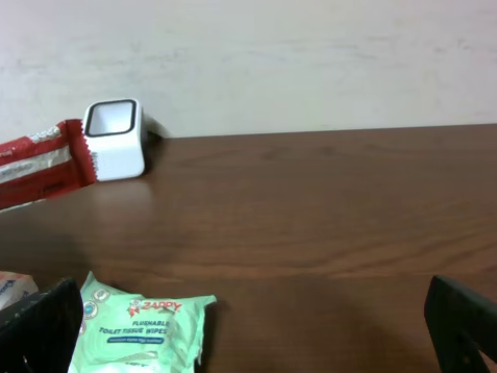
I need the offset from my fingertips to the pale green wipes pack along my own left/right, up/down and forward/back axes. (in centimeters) Left by 7.9 cm; down by 12.5 cm; forward by 10.3 cm.
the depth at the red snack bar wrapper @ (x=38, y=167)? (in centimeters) 19.8 cm.
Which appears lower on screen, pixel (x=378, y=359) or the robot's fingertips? Pixel (x=378, y=359).
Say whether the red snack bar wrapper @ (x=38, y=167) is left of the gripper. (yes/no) Yes.
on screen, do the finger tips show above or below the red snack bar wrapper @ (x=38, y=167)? Below.
